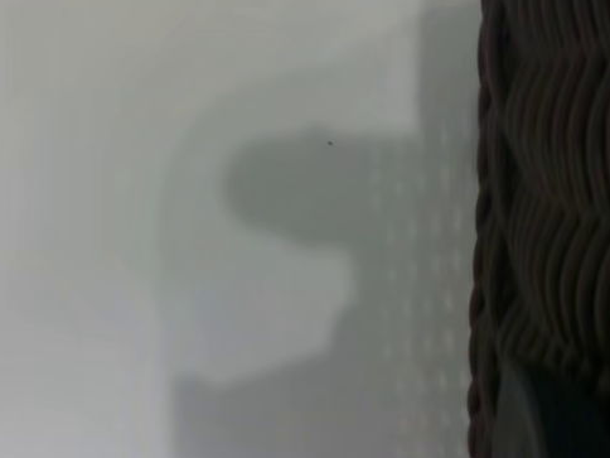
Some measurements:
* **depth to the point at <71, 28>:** 239 mm
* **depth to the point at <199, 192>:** 234 mm
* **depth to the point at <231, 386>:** 237 mm
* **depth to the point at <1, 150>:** 241 mm
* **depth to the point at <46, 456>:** 244 mm
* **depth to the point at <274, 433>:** 235 mm
